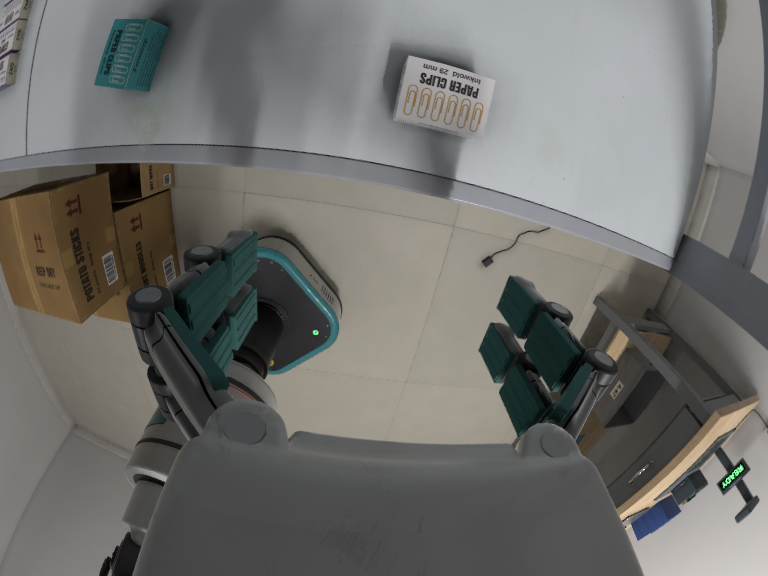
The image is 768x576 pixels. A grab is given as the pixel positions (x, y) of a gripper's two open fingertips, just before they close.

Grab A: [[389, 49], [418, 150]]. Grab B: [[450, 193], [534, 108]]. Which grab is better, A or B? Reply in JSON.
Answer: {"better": "A", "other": "misses"}

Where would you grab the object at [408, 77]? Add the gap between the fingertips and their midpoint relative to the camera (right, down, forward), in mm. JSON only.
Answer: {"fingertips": [[428, 145], [448, 58]], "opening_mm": 61, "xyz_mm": [35, -117, 169]}

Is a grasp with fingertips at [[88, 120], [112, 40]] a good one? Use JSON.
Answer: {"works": false, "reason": "misses"}

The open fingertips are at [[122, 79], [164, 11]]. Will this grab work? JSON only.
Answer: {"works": false, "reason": "finger_hits_object"}

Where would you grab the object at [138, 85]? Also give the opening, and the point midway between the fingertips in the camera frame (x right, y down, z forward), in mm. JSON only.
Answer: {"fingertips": [[137, 108], [142, 8]], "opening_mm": 86, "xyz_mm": [-182, -171, 133]}

